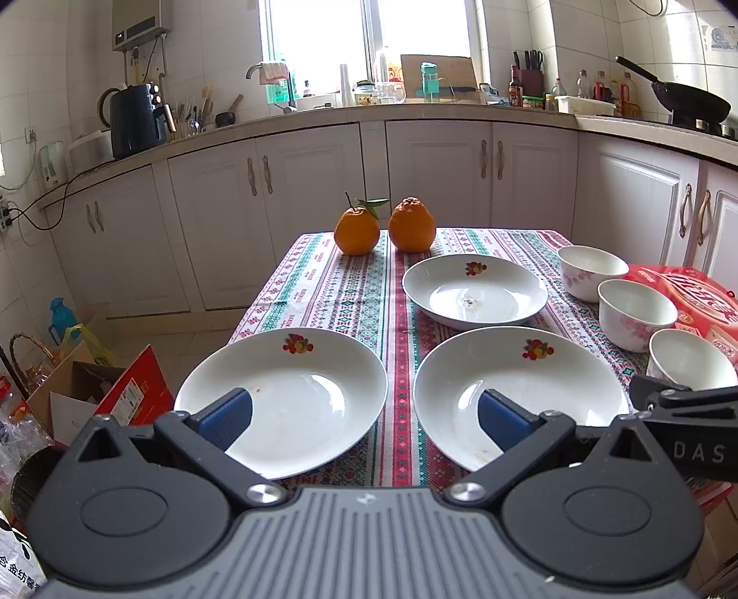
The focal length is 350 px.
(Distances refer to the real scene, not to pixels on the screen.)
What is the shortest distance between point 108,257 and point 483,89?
1.94 metres

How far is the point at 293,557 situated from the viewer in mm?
42

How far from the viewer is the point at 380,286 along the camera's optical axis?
1.620ft

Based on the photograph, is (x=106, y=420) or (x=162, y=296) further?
(x=162, y=296)

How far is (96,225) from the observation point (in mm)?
1197

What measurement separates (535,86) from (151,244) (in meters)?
1.90

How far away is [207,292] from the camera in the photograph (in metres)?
1.39

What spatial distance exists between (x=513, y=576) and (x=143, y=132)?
1.57 m

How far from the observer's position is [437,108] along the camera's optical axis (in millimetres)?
1026

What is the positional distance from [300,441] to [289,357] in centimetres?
10.5

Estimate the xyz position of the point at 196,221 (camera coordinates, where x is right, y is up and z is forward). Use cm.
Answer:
(-67.9, 31.4, 123.1)

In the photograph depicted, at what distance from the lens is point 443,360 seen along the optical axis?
0.988 feet

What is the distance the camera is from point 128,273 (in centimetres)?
132.2

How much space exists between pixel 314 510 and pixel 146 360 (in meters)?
0.89

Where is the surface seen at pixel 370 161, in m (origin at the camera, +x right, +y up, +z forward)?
(0.005, 0.484, 1.149)

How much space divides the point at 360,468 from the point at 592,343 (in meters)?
0.29

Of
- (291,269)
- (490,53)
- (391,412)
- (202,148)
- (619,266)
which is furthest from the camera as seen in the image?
(490,53)

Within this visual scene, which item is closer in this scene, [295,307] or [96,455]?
[96,455]

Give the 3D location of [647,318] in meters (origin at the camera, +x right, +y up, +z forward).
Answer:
(0.347, -0.020, 0.329)

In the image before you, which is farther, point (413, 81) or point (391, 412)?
point (413, 81)

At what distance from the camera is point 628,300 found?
13.78 inches

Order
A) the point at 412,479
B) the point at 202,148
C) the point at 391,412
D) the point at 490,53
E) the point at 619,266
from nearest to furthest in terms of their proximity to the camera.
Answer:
1. the point at 412,479
2. the point at 391,412
3. the point at 619,266
4. the point at 202,148
5. the point at 490,53

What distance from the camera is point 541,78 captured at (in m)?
1.27
